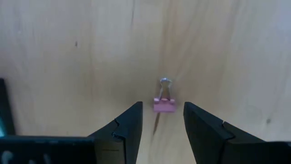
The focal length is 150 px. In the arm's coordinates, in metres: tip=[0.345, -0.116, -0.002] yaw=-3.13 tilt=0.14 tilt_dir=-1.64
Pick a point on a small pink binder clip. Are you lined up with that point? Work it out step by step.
Small pink binder clip: pixel (164, 105)
Going straight down, the gripper lands at: (159, 107)
Gap right in the image ≈ 0.004 m
Gap up in the image ≈ 0.002 m
Image right, in the arm's axes = (cos(yaw), sin(yaw)) = (cos(-3.13), sin(-3.13)) = (-1.000, -0.012)
Image up, in the arm's axes = (-sin(yaw), cos(yaw)) = (0.012, -1.000)
Move = gap right × image right + gap up × image up = 0.004 × (-1.000, -0.012) + 0.002 × (0.012, -1.000) = (-0.004, -0.002) m
New position = tip + move = (0.345, -0.116) + (-0.004, -0.002) = (0.341, -0.118) m
Distance to move = √((-0.004)² + (-0.002)²) = 0.004 m
Lined up (within 0.02 m)? 0.004 < 0.02, so yes
